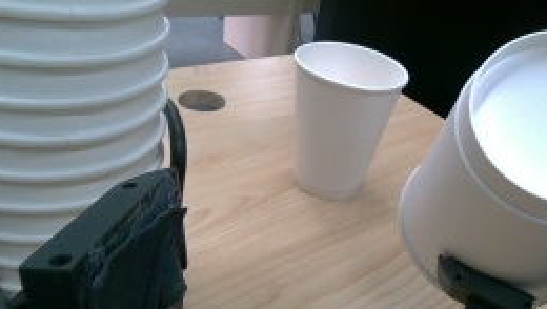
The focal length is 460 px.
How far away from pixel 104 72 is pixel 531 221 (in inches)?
5.82

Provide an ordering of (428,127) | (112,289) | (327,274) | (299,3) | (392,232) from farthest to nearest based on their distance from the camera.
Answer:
(299,3) > (428,127) > (392,232) > (327,274) > (112,289)

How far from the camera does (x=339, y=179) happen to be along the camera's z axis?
0.370 meters

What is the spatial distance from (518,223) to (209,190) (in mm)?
267

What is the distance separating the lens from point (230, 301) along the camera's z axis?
0.931 ft

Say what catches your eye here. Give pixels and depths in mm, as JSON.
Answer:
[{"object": "lone upright cup", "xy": [343, 116], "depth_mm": 332}, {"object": "held cup", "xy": [527, 162], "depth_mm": 142}]

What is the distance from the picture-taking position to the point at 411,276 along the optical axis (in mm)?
316

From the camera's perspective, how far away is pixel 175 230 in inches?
3.77

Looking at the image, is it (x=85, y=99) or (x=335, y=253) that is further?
(x=335, y=253)

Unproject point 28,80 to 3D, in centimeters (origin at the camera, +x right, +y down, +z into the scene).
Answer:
(-7.3, -2.2, 14.8)

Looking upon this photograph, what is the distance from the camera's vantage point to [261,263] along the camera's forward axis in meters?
0.312

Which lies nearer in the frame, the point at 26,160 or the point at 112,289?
the point at 112,289

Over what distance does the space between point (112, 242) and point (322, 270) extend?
0.840 feet

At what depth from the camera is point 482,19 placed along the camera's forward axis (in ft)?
3.937

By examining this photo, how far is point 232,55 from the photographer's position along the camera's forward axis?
2422mm

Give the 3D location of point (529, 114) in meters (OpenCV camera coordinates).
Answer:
(0.087, -0.014, 0.147)

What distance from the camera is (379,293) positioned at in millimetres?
300

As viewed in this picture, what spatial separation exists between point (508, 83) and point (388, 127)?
0.364 meters
